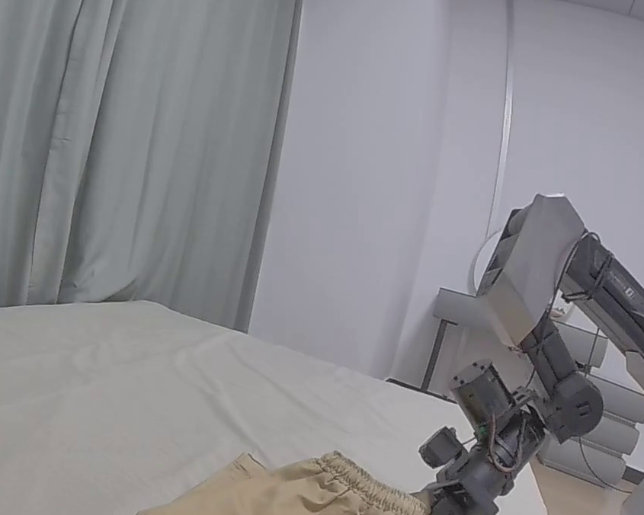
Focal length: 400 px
The distance from the camera to pixel [79, 426] is four hundred twenty-one millimetres.
Pixel [476, 394] sits four hundred twenty-eight millimetres from the camera.
Of pixel [453, 55] and pixel [34, 514], the one nearer the lens is pixel [34, 514].
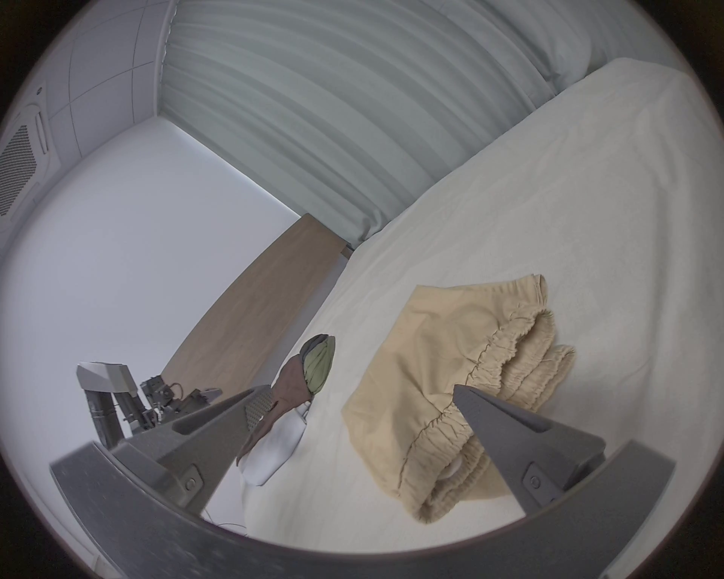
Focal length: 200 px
The distance from the camera to pixel [353, 198] is one thousand one hundred seventy-two millimetres.
Pixel [232, 187] sits one thousand one hundred eighty-seven millimetres from the camera.
Of pixel [494, 175] and pixel [517, 272], the one nearer the lens is pixel [517, 272].
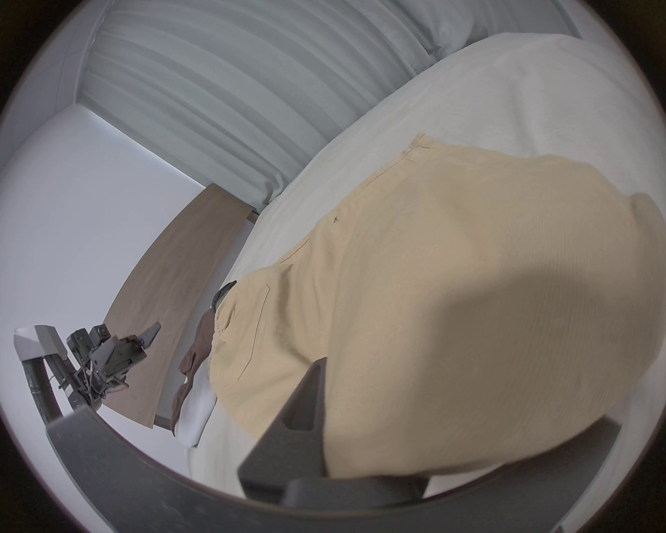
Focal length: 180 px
The distance from the camera to pixel [257, 207] is one thousand two hundred fifty-two millimetres.
Pixel [282, 112] sits seven hundred eighty-nine millimetres from the camera.
Of pixel [343, 104] and pixel [207, 222], the one nearer the lens is pixel [343, 104].
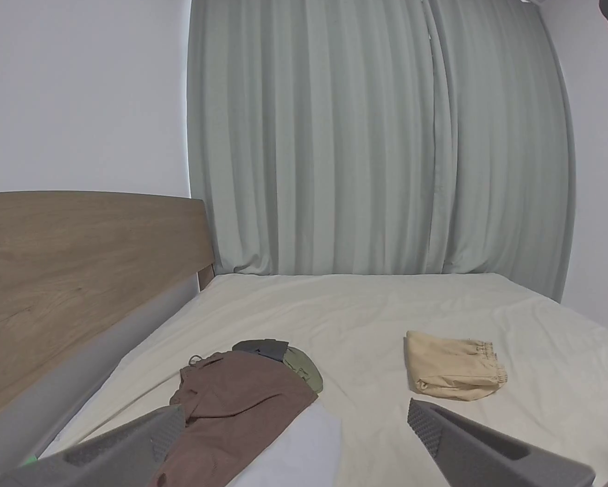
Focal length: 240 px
The distance from the camera to pixel [400, 116] is one thousand three hundred seventy millimetres.
Pixel [297, 432] sits three hundred fifteen millimetres from the camera.
Of pixel [310, 381] and pixel [188, 212], the one nearer the lens is pixel [310, 381].
